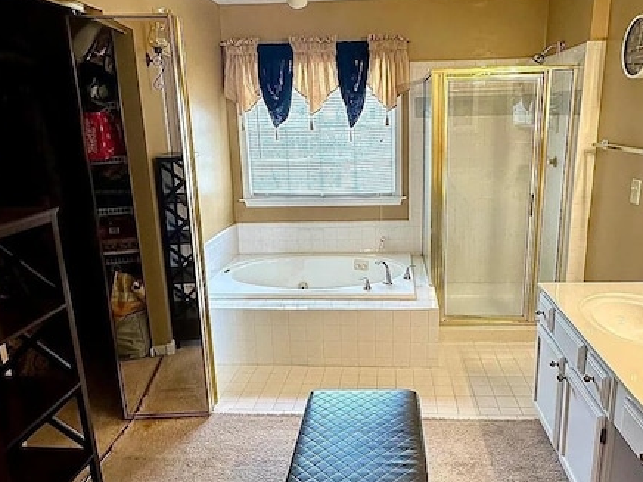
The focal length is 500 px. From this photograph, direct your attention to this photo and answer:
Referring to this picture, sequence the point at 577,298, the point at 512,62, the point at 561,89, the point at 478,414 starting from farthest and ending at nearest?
the point at 512,62 → the point at 561,89 → the point at 478,414 → the point at 577,298

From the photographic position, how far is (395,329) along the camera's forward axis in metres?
3.08

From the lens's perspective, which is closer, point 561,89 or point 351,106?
point 561,89

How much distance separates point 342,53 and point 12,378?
3.01 m

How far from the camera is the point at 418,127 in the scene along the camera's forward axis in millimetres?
3855

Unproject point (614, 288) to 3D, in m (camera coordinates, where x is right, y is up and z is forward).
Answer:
(1.31, -0.21, 2.12)

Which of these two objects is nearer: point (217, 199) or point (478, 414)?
point (478, 414)

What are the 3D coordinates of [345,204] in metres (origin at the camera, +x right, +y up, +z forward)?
(0.21, 0.30, 4.09)

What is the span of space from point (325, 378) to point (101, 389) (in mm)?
1246

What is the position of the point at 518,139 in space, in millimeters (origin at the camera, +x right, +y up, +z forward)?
(1405, 726, 3435)

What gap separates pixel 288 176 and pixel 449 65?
5.03 feet

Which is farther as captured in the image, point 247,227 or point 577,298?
point 247,227

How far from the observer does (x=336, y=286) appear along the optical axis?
4015 millimetres

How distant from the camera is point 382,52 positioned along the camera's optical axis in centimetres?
370

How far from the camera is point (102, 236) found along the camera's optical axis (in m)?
2.54

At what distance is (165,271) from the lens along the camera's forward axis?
9.01ft

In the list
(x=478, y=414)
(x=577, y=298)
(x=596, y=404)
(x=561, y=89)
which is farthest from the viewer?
(x=561, y=89)

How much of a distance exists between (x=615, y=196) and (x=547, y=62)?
1.36m

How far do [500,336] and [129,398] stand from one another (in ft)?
7.82

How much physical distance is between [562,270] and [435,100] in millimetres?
1396

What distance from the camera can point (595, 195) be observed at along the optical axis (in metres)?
2.88

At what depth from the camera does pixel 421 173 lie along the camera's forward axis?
391 centimetres

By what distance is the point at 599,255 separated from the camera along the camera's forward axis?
2.82 m
